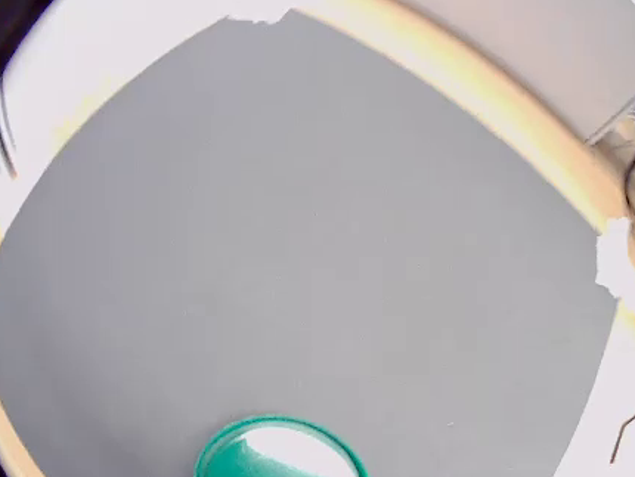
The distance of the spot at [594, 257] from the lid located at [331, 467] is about 23.7 centimetres.
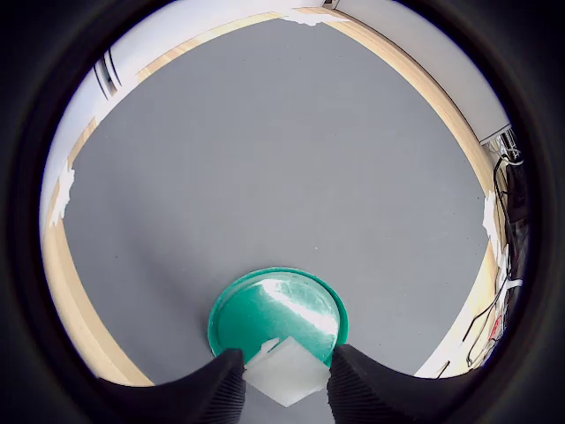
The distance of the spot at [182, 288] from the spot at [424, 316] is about 18.4 centimetres.
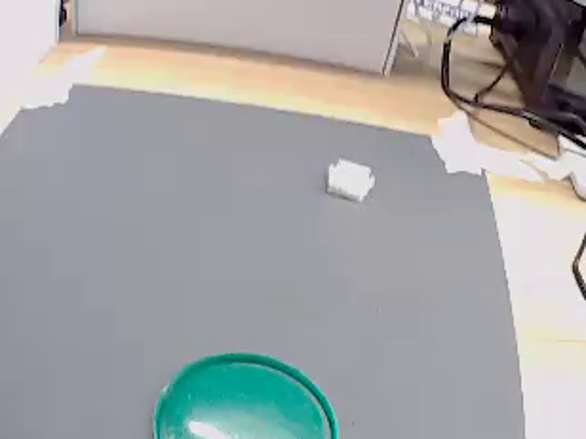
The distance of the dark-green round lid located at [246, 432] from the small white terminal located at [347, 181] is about 18.9 centimetres.
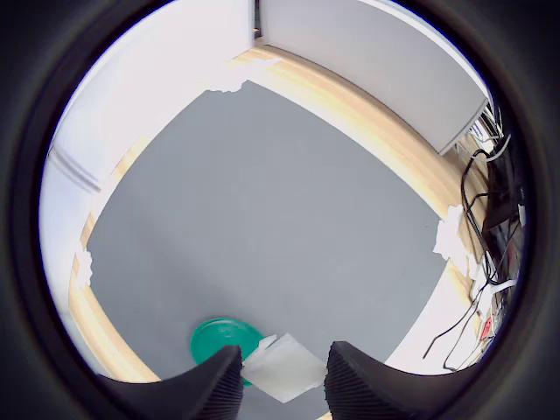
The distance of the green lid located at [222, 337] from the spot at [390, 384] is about 20.3 centimetres.
